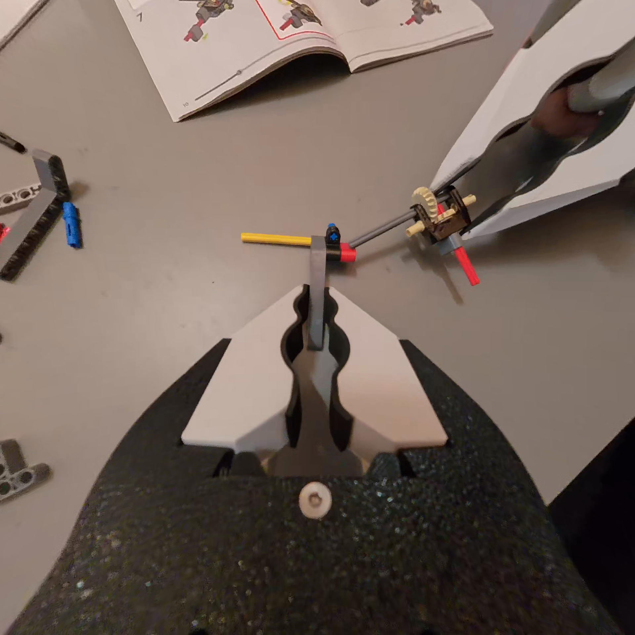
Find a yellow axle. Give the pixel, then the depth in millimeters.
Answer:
(275, 238), 153 millimeters

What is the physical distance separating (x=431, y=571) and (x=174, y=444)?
57mm

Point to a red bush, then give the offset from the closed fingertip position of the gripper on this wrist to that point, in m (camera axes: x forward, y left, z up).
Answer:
[347,255], offset (-0.009, -0.016, 0.019)

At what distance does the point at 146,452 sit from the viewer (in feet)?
0.202

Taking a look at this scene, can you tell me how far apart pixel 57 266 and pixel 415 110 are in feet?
0.809

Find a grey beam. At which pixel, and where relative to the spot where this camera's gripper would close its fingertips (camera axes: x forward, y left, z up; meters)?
(317, 271), offset (-0.012, 0.000, 0.010)

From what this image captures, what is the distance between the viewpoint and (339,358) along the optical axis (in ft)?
0.352

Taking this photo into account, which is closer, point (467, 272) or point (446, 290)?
point (467, 272)

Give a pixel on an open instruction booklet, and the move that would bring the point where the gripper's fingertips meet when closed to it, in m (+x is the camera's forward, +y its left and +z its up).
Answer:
[309, 41], offset (0.011, 0.005, 0.155)

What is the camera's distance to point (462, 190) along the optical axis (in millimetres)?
185

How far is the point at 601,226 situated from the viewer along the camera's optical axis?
0.195 meters

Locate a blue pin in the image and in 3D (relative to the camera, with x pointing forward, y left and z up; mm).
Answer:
[332,235], at (143, -8, 44)

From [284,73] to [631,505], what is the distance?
33.9 centimetres

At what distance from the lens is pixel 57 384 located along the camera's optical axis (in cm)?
12.7

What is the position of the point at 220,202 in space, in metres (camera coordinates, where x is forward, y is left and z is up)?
(0.158, 0.058, 0.069)

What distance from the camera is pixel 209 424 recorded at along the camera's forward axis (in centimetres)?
6.8

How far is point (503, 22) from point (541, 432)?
1.066ft

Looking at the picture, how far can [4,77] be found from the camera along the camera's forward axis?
6.08 inches

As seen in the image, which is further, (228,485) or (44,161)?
(44,161)

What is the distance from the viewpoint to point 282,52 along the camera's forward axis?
161 mm

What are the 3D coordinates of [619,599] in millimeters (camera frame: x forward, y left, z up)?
(127, -144, -134)
